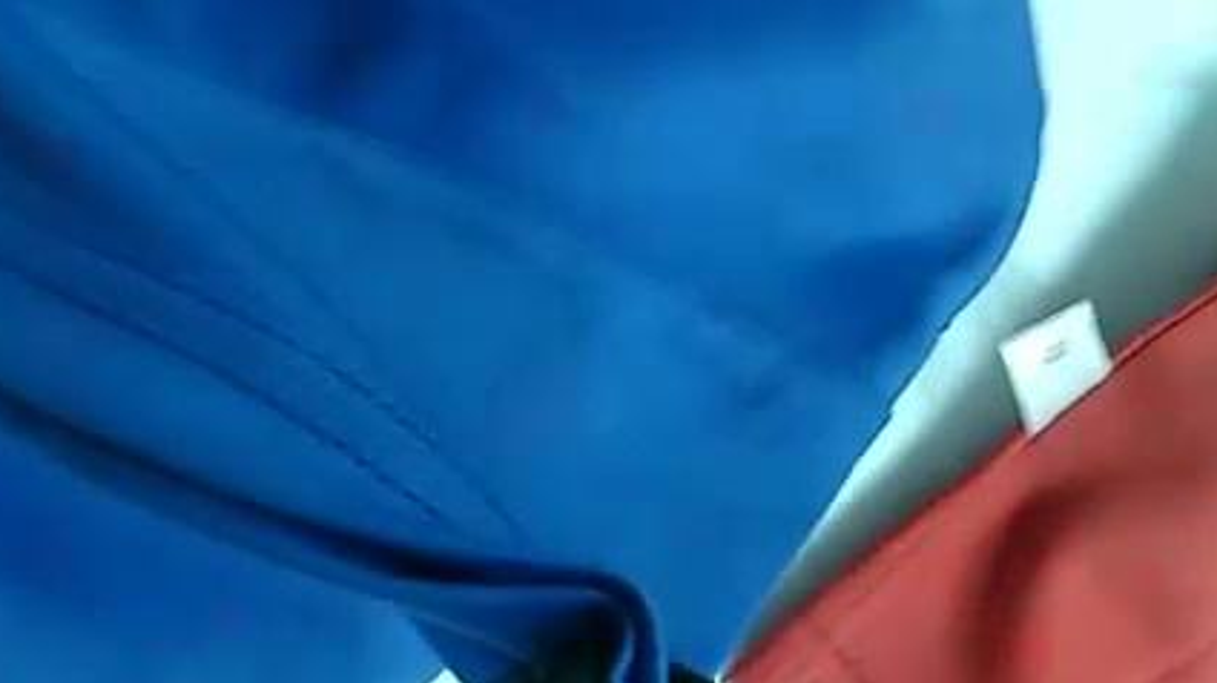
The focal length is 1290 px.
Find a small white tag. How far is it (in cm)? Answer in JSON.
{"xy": [1054, 360], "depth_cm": 19.7}
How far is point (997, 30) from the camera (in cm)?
19.7
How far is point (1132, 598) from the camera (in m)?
0.201
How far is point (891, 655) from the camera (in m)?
0.206
